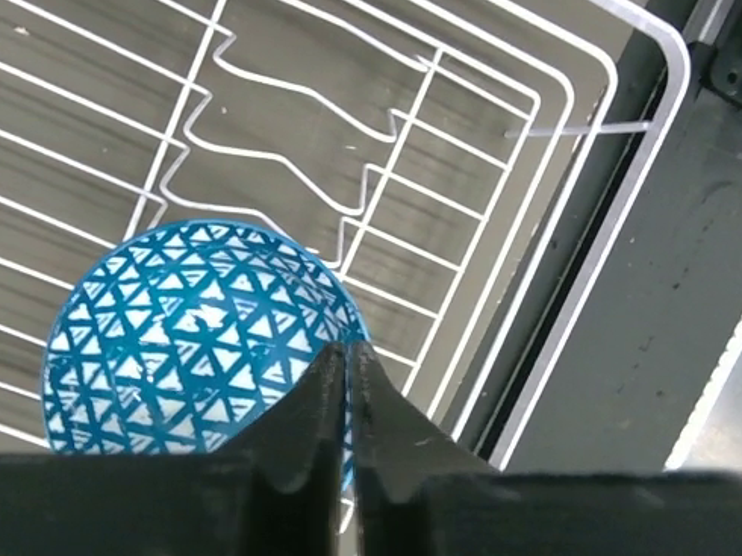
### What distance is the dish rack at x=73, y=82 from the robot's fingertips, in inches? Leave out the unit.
9.5

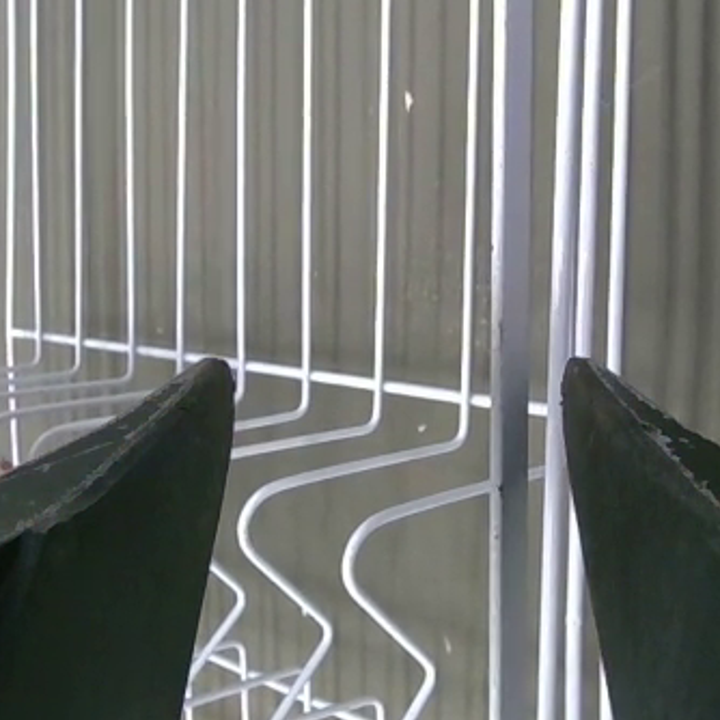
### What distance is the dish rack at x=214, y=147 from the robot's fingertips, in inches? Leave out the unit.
7.9

